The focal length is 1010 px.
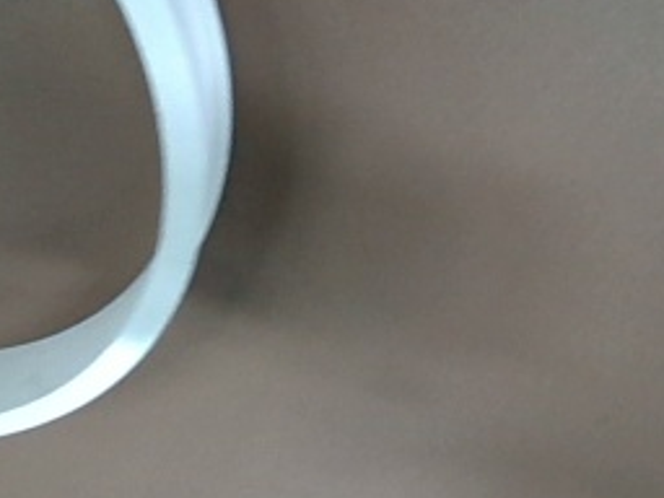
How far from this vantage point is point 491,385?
0.722ft

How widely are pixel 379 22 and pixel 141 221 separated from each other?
6.4 centimetres

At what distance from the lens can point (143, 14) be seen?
0.160 meters

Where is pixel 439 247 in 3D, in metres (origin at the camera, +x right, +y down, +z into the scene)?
(0.021, 0.000, 0.203)

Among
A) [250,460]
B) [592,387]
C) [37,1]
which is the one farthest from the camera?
[250,460]

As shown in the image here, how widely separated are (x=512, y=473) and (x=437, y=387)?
3.1 centimetres

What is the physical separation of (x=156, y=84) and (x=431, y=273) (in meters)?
0.071

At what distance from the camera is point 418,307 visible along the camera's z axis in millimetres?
211

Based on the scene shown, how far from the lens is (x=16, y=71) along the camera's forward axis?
0.620ft

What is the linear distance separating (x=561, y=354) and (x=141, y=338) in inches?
3.43

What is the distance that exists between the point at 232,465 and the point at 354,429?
33mm

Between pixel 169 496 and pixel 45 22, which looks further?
pixel 169 496

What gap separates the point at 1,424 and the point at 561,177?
0.126 meters

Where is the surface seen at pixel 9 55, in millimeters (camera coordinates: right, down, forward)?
(-61, -37, 187)

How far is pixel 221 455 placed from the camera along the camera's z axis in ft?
0.788

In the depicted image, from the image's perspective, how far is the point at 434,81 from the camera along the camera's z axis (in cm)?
18.3

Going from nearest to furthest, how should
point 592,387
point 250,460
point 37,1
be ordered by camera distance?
point 37,1 < point 592,387 < point 250,460

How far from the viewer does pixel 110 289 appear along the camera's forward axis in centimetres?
21.5

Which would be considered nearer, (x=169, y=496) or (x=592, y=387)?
(x=592, y=387)

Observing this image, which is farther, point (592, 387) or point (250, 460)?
point (250, 460)

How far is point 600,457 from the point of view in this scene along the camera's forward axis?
0.229 m

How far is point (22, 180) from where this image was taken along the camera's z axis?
0.202 metres

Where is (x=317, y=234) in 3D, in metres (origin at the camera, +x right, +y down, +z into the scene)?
(-0.003, -0.003, 0.203)
